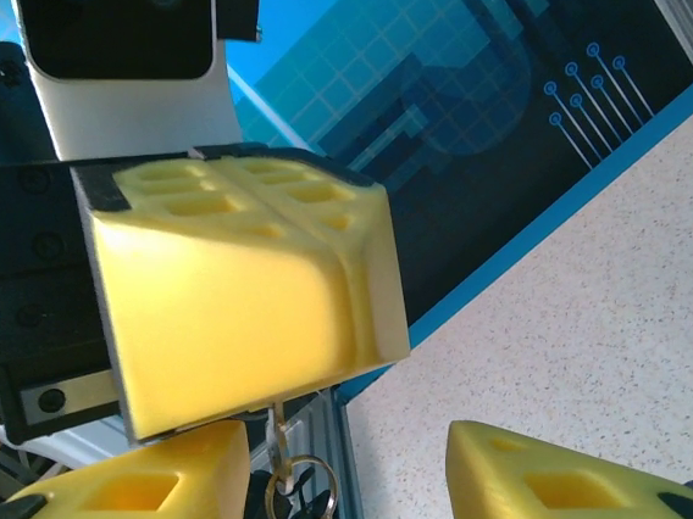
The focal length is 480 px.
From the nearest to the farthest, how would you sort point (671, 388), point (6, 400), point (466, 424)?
point (466, 424)
point (6, 400)
point (671, 388)

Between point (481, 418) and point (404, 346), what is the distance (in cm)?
45.0

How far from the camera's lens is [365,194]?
81mm

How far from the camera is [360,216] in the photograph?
71 mm

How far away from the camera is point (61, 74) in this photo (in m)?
0.107

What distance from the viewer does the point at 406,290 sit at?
0.738 m

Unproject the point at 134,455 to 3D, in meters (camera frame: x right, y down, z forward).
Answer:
(-0.034, 0.031, 0.075)

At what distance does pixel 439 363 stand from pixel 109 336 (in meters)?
0.569

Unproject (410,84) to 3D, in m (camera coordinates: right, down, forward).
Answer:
(0.087, -0.237, 0.651)

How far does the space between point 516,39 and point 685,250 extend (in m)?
0.356

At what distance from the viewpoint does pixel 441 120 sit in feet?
2.191

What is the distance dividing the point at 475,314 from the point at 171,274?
60.3 cm

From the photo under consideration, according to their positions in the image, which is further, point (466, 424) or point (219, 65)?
point (219, 65)

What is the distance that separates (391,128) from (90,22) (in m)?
0.586

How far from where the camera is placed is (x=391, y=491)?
1.633 feet

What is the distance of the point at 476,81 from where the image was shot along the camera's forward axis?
2.155 ft

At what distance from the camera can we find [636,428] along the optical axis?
364 mm

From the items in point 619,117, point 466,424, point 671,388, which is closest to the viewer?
point 466,424

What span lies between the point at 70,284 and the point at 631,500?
0.117m

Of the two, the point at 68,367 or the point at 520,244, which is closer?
the point at 68,367

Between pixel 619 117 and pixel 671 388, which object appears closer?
pixel 671 388

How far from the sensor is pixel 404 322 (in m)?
0.082

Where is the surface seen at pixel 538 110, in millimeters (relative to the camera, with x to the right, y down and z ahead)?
(270, -210, 676)
